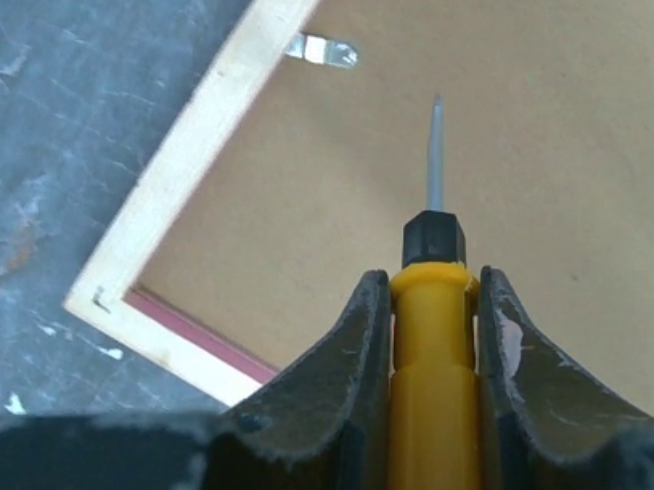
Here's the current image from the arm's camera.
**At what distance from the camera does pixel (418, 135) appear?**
0.221 meters

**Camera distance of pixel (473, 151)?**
0.220 meters

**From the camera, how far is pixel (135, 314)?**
0.249 meters

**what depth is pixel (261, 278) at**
0.249 meters

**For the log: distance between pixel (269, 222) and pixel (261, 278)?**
0.021 meters

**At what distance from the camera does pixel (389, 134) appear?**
0.222 meters

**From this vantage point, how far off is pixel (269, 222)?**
0.240 meters

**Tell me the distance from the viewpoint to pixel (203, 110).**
0.217 meters

